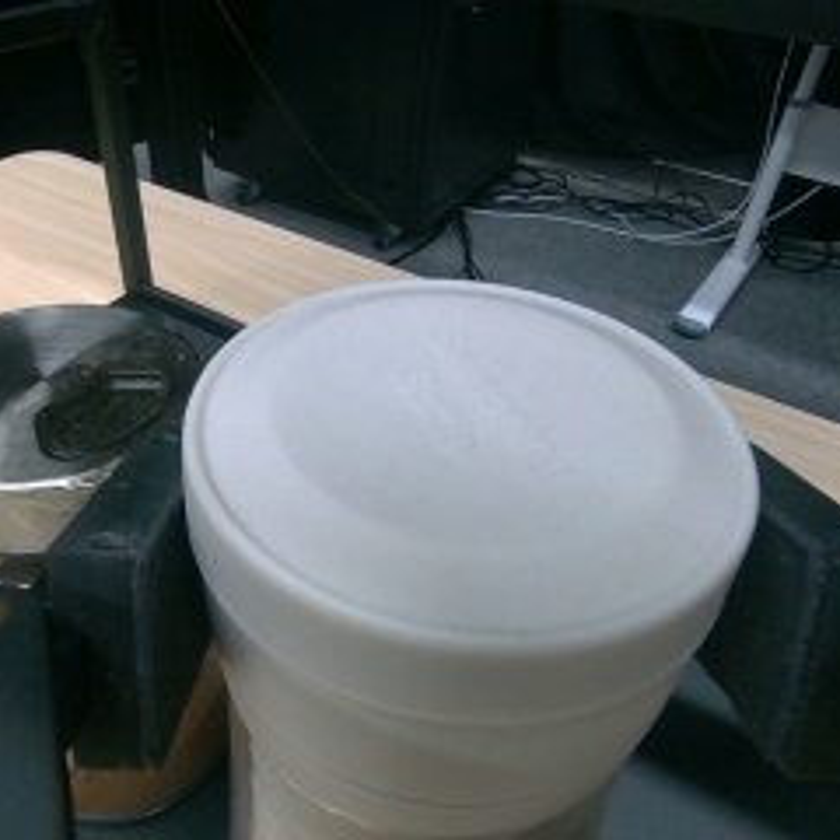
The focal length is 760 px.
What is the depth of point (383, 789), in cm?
7.0
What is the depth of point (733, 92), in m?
1.987
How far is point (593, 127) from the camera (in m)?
2.230
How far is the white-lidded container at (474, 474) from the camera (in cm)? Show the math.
True size ≈ 4.9 cm
Edge pixels: (197, 560), (740, 560)
Apparent size = 740 - 197 = 543 px
Depth = focal length · true size / apparent size = 760 · 4.9 / 543 = 6.9 cm
